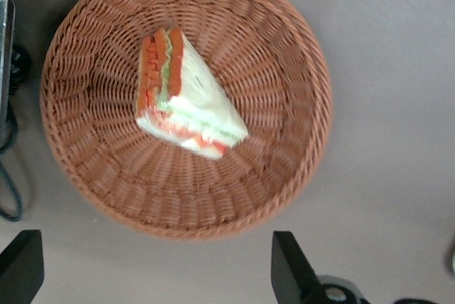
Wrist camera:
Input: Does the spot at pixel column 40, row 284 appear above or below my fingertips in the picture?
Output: below
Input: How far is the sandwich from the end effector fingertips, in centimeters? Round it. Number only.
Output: 16
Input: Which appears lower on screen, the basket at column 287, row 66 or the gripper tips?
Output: the gripper tips
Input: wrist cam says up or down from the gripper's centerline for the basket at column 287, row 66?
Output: up
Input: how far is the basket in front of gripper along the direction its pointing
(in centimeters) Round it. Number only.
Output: 25
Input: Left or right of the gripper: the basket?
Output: right
